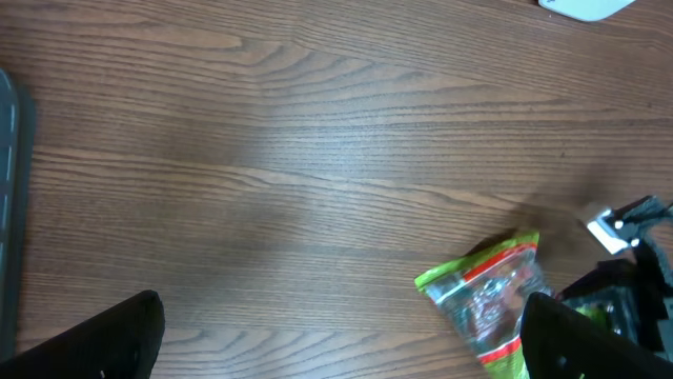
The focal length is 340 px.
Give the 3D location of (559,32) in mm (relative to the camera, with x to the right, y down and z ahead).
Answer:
(257, -184, 391)

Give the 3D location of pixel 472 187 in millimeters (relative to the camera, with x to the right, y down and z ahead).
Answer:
(151, -3, 382)

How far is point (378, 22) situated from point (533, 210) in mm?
276

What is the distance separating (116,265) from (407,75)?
34.2 centimetres

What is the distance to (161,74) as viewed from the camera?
0.313 metres

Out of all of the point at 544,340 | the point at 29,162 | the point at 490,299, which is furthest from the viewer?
the point at 490,299

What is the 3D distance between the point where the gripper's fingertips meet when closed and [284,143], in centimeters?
26.1

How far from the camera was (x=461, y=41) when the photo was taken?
36.8 cm

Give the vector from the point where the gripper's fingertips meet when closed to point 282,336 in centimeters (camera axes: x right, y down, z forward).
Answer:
(-5.6, 11.6, 25.6)

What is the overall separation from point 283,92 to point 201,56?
82mm

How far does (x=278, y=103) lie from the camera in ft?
1.099

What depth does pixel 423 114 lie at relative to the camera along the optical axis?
0.365m

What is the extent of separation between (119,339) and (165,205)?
268 mm

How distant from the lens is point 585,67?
40.1 cm

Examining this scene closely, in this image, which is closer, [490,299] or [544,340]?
[544,340]

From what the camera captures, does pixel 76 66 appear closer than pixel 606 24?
Yes

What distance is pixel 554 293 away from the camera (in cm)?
40.3

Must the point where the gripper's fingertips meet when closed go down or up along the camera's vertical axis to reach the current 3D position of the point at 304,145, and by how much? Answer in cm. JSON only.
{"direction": "up", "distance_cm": 7.9}

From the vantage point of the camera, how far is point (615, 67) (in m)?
0.409

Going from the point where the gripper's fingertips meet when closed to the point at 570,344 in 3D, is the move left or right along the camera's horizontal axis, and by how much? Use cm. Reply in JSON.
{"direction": "right", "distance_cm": 4.9}

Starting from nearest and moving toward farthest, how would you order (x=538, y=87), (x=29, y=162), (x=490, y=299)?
(x=29, y=162) < (x=490, y=299) < (x=538, y=87)

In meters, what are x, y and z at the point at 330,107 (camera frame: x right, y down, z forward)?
(-0.007, -0.083, 0.345)

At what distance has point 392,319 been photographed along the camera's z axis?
37.4cm

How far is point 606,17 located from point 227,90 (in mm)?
445

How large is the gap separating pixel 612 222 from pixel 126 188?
434mm

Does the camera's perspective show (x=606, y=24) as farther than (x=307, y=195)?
Yes

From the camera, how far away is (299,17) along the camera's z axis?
0.334 meters
